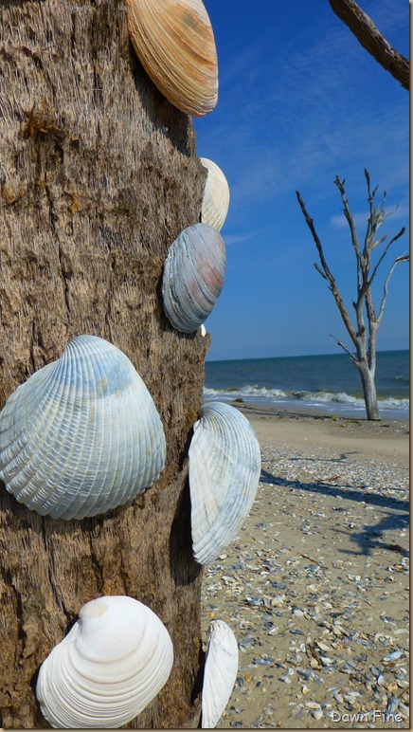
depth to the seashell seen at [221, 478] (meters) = 0.321
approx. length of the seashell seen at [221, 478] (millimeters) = 85
